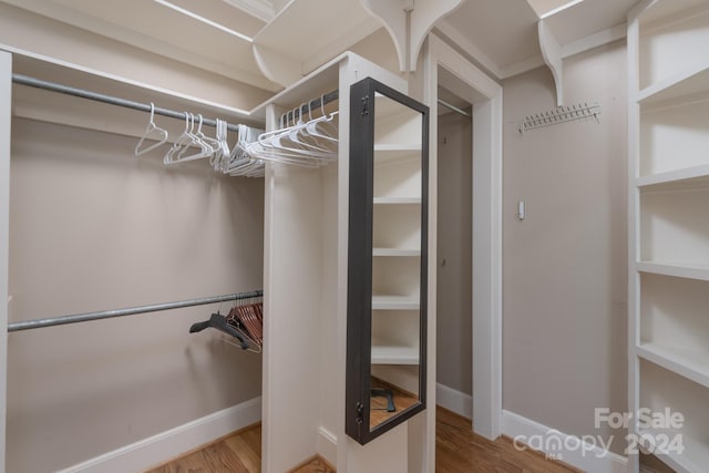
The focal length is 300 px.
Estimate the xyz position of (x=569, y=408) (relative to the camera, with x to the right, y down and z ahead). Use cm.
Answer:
(126, 101, 176)

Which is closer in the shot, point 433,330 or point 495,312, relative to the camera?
point 433,330

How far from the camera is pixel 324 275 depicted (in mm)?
1790

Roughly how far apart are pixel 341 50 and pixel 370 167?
0.93 m

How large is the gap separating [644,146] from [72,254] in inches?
110

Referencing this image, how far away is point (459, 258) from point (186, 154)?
2.04 metres

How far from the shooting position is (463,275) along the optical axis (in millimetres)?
2340

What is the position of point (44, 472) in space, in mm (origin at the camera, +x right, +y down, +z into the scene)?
(-1449, 1104, 1410)

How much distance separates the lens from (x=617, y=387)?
1.60 meters

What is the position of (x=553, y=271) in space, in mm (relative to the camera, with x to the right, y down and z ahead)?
(1213, 216, 1838)

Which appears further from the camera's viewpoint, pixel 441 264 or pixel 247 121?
pixel 441 264

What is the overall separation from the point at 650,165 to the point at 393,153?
1.25 m

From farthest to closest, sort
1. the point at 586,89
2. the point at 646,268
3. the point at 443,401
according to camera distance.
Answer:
the point at 443,401, the point at 586,89, the point at 646,268

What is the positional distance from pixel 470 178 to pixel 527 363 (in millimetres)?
1327

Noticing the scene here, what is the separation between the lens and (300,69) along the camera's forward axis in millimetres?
1831

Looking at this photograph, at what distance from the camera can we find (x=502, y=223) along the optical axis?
2.05 metres

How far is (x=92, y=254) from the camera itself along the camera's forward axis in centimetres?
153

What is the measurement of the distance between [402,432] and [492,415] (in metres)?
1.03

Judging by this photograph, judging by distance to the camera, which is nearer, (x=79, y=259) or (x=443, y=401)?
(x=79, y=259)

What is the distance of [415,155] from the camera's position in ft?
4.27

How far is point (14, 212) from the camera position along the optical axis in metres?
1.35

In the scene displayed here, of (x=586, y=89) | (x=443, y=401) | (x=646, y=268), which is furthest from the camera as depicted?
(x=443, y=401)

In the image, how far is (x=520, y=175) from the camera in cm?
197
